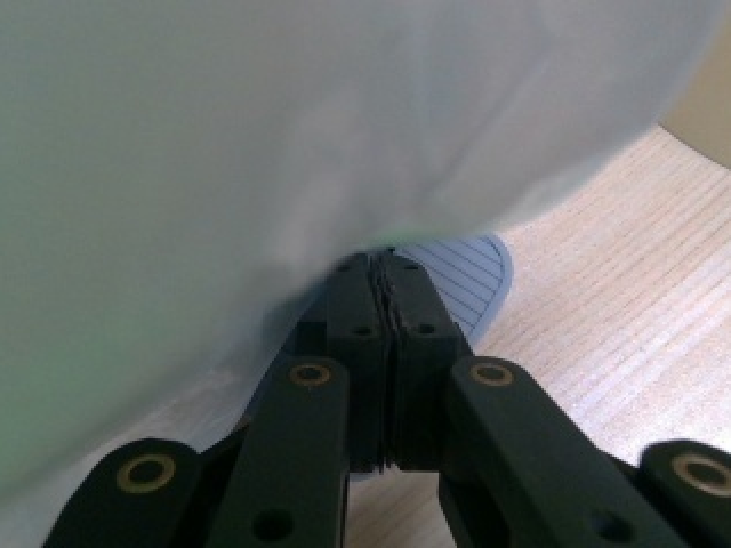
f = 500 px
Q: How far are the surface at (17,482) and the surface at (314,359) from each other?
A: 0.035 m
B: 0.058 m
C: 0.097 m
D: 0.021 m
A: C
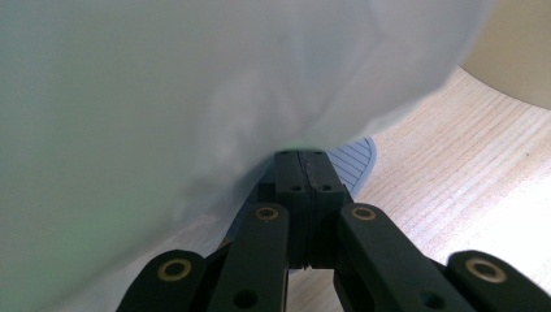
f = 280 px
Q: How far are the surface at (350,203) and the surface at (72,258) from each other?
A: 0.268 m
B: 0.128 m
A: B
